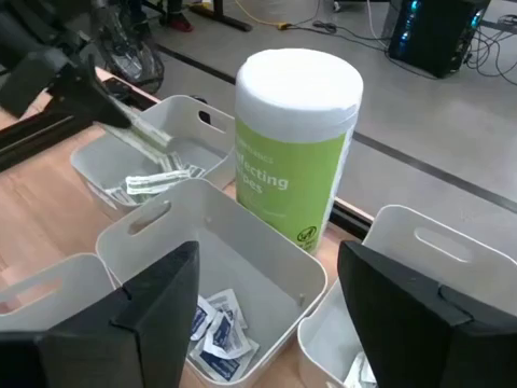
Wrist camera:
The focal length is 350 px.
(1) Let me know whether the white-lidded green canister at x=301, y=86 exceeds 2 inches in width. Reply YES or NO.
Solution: YES
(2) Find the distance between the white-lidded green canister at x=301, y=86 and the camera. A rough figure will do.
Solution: 11 inches
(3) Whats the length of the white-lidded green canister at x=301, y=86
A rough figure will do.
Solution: 6 inches
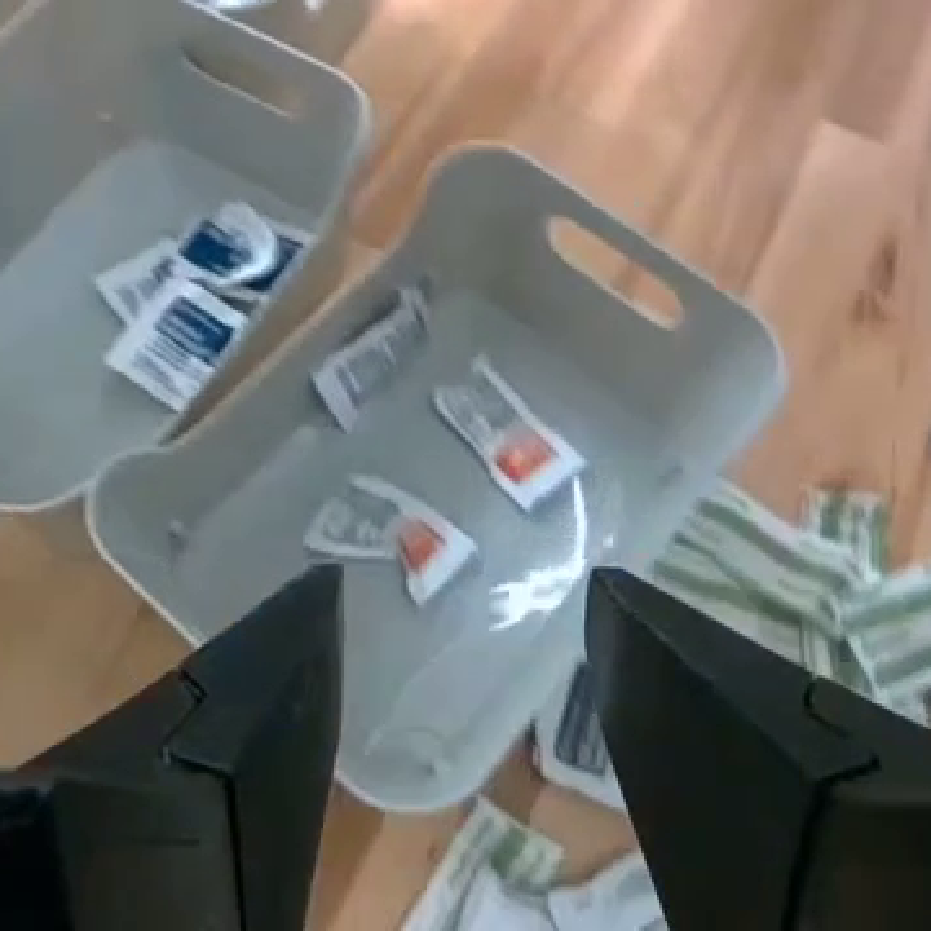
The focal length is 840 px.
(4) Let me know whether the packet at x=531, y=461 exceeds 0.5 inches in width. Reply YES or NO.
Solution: YES
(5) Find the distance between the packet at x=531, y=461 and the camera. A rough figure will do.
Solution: 13 inches
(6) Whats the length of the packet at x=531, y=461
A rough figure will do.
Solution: 2 inches
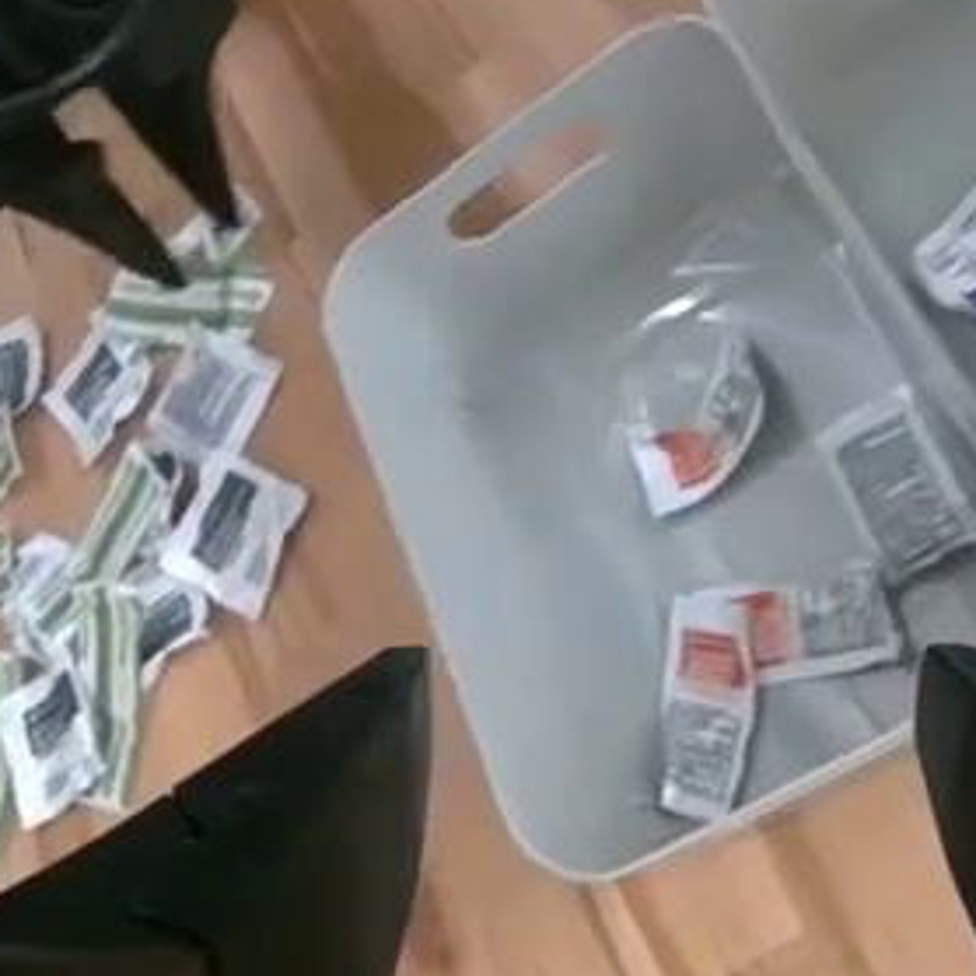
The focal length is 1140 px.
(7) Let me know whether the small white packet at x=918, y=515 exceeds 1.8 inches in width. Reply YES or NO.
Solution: NO
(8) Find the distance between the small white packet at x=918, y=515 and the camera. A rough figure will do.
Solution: 12 inches
